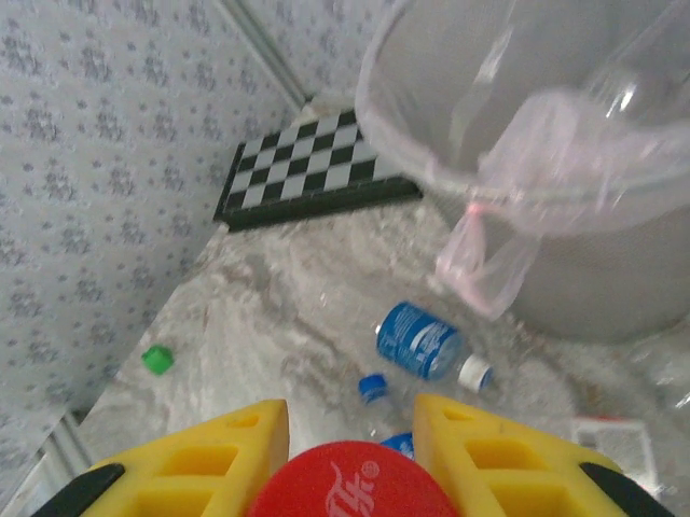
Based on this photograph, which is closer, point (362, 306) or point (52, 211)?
point (362, 306)

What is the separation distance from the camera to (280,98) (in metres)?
0.850

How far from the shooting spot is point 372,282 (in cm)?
55.1

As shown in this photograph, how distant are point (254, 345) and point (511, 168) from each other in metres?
0.484

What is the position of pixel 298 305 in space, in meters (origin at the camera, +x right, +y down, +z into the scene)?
(-0.068, 0.065, 0.590)

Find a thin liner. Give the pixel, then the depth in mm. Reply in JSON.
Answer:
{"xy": [492, 289], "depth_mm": 207}

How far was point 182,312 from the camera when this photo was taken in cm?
69.8

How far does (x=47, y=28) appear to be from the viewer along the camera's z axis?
0.551 metres

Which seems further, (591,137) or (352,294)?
(352,294)

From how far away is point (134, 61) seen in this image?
25.07 inches

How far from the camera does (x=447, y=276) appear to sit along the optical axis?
20.4 cm

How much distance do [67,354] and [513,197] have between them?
759mm

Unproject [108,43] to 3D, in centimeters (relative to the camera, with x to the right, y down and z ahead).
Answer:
(-34.6, -31.4, 60.6)

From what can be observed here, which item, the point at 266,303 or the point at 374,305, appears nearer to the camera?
the point at 374,305

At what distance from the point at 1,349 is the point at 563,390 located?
74.9 cm

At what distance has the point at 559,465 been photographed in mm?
62

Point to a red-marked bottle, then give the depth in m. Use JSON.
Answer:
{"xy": [345, 480], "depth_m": 0.062}

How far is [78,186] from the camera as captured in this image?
2.068ft

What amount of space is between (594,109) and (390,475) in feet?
0.597
